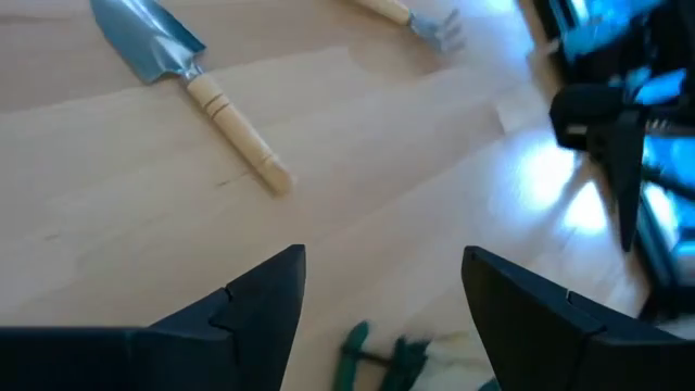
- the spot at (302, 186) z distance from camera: 26.4 centimetres
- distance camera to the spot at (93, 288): 18.8 centimetres
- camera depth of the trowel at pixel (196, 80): 22.9 centimetres
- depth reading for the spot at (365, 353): 26.7 centimetres
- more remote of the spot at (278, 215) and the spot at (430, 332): the spot at (430, 332)
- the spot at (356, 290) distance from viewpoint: 27.3 centimetres
